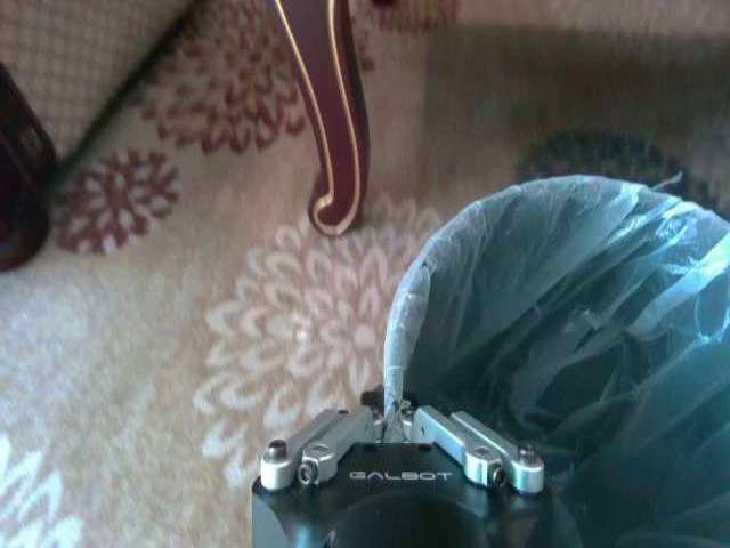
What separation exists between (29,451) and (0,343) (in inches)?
6.54

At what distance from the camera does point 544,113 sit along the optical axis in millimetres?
819

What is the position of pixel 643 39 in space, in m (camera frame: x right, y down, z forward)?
(0.747, -0.481, 1.003)

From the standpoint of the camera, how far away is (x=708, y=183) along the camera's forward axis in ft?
2.246

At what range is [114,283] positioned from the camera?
1.987 feet

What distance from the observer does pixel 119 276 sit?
61.3 cm

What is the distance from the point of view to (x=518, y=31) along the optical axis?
3.402 feet

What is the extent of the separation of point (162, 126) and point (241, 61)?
0.816 feet

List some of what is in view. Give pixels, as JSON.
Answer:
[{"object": "trash bin", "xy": [570, 341]}]

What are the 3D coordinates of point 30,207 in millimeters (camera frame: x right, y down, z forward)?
(-557, -84, 608)

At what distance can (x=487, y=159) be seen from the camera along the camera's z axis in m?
0.741

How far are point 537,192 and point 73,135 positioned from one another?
82.0 cm

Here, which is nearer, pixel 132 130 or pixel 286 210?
pixel 286 210

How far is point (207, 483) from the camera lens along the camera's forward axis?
1.476 feet

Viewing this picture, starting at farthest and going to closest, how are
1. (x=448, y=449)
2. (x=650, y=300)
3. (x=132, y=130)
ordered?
1. (x=132, y=130)
2. (x=650, y=300)
3. (x=448, y=449)

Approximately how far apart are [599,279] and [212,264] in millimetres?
565

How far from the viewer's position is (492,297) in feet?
0.770

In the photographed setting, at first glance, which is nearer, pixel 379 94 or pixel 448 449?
pixel 448 449
